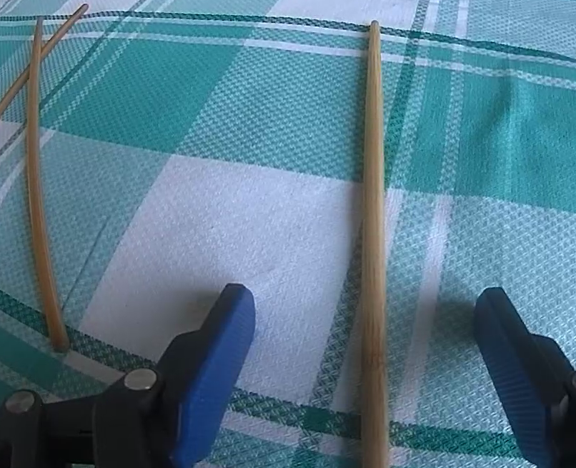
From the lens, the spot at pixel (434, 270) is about 0.126 m away.
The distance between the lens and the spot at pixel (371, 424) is 0.105 m.
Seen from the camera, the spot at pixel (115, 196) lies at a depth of 0.156 m.
